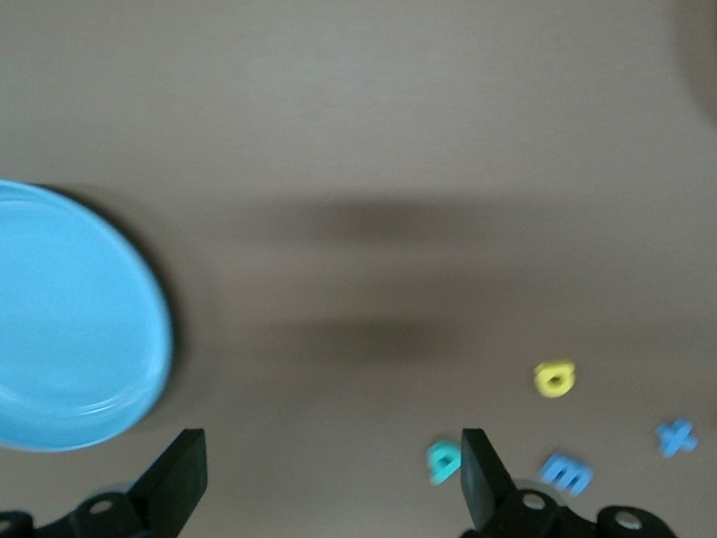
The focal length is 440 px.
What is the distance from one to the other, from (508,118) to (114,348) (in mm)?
323

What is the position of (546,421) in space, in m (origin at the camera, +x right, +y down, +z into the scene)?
(0.146, 0.117, 0.342)

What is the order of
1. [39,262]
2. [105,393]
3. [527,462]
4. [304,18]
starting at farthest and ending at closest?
[527,462]
[105,393]
[39,262]
[304,18]

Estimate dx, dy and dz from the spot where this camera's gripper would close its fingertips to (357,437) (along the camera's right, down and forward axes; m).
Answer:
(0.007, 0.070, 0.185)

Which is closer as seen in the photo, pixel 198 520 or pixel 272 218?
pixel 272 218

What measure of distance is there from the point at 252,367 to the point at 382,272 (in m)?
0.124

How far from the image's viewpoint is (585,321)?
0.318 meters

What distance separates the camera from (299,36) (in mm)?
269

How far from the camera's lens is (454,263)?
1.010 ft

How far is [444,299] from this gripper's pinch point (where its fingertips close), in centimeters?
17.2

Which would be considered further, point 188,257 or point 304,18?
point 188,257

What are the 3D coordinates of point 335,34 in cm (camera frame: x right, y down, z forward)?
(-1.6, -14.9, 26.9)

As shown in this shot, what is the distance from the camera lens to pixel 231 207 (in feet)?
0.981

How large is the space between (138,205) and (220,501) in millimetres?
254

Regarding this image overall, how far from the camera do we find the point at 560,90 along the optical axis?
275mm

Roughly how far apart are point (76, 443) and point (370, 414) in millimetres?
223

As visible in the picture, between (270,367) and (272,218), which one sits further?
(270,367)

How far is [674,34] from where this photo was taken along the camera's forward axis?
265 millimetres

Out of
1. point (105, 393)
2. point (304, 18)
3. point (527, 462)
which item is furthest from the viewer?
point (527, 462)

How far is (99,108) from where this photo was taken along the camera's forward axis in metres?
0.282

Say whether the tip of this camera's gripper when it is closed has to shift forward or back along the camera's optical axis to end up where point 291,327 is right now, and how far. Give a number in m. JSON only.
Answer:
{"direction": "forward", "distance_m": 0.159}

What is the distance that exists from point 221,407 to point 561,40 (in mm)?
352

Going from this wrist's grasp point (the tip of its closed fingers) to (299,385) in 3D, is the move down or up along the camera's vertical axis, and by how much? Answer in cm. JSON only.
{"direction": "down", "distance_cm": 2.4}

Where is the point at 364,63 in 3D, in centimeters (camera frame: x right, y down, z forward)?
(0.2, -13.3, 27.3)

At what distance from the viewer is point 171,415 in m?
0.345

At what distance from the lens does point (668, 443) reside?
13.44 inches
